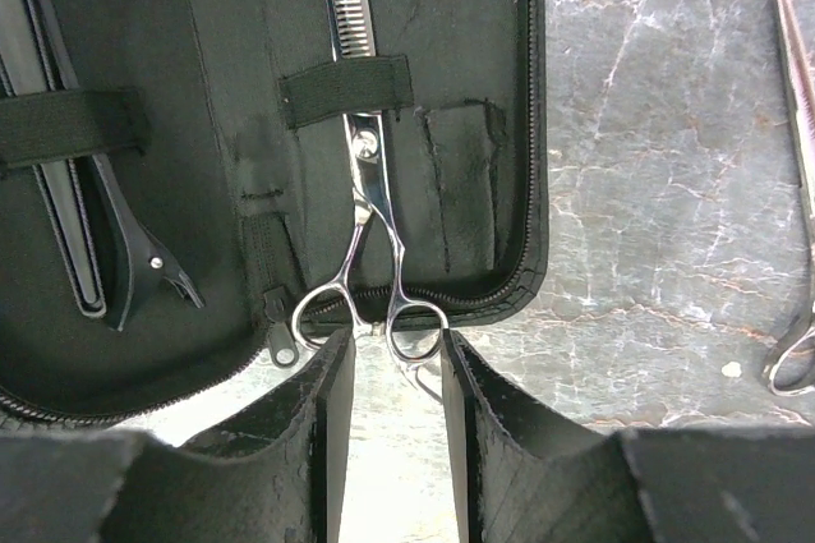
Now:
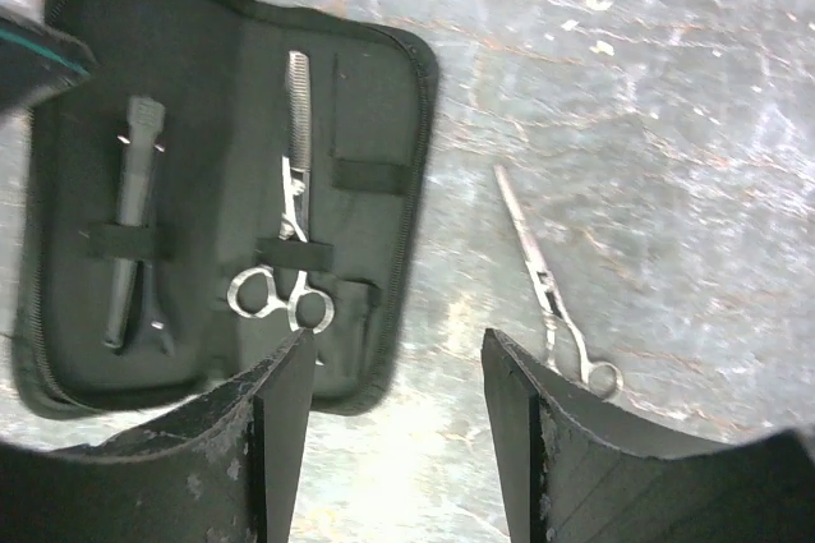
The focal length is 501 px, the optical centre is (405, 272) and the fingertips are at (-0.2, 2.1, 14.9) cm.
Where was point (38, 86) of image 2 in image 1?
out of view
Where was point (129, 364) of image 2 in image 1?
[135, 333]
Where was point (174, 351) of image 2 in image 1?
[199, 297]
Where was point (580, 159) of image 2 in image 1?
out of view
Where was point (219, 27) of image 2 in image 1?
out of view
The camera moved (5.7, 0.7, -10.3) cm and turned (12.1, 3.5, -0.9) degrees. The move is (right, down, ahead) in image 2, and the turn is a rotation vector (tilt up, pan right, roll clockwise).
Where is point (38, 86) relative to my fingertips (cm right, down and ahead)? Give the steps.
In image 1: out of view, so can't triangulate
Depth ≈ 19.0 cm
Right of the camera ≈ -14.1 cm
Down from the camera ≈ -7.1 cm
Offset = (right, down, depth) - fingertips = (-14.1, -7.1, 19.0) - (-0.2, 2.1, 14.9) = (-13.9, -9.2, 4.1) cm
Is that point where the fingertips would close? no
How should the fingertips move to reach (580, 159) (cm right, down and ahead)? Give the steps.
In image 1: out of view, so can't triangulate
Depth ≈ 28.1 cm
Right of the camera = (x - centre x) × depth / focal length = (580 - 405) × 28.1 / 501 = 9.8 cm
Down from the camera = (y - centre y) × depth / focal length = (159 - 272) × 28.1 / 501 = -6.3 cm
Offset = (right, down, depth) - fingertips = (9.8, -6.3, 28.1) - (-0.2, 2.1, 14.9) = (10.0, -8.4, 13.2) cm
Is that point where the fingertips would close? no
